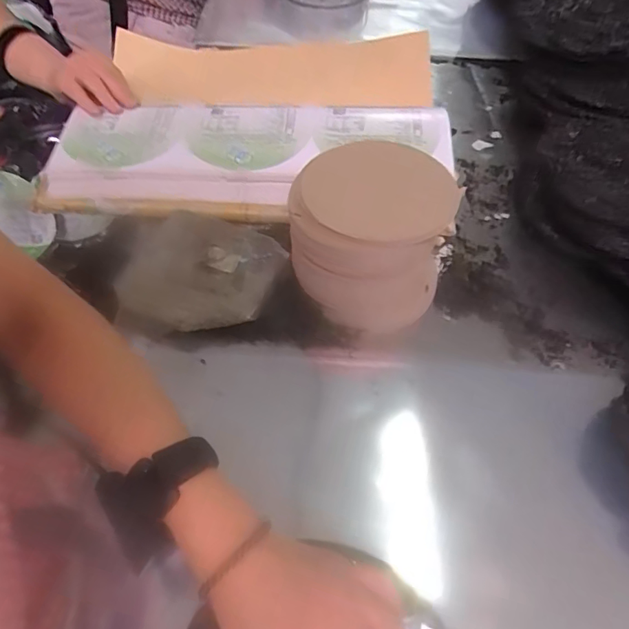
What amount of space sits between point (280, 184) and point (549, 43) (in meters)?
0.47

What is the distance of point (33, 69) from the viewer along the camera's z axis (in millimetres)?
670

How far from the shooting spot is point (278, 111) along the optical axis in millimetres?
632

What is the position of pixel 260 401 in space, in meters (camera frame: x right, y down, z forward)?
(-0.052, 0.084, 0.476)

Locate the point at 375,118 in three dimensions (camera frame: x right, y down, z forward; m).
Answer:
(0.078, -0.253, 0.632)

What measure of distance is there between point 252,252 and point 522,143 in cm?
41.8

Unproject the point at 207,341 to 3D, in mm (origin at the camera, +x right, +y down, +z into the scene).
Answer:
(-110, 28, 506)

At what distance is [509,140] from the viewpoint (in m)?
0.71

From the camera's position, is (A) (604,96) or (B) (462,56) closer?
(A) (604,96)

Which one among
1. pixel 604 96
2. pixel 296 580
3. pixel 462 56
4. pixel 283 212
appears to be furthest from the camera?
pixel 462 56

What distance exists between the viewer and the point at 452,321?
531 mm

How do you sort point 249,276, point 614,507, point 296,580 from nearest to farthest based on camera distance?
point 296,580 < point 614,507 < point 249,276

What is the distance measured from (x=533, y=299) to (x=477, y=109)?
364 millimetres

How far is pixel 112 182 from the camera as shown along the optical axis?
58.6 centimetres

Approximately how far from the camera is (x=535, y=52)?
707 mm

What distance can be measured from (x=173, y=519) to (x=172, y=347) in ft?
0.74

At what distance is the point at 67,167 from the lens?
59.2 cm

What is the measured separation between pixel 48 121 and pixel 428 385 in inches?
36.42

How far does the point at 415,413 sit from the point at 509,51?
25.73 inches

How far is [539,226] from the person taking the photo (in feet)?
1.90

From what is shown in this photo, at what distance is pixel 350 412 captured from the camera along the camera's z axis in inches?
18.61

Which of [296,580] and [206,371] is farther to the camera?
[206,371]

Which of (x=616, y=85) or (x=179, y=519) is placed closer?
(x=179, y=519)
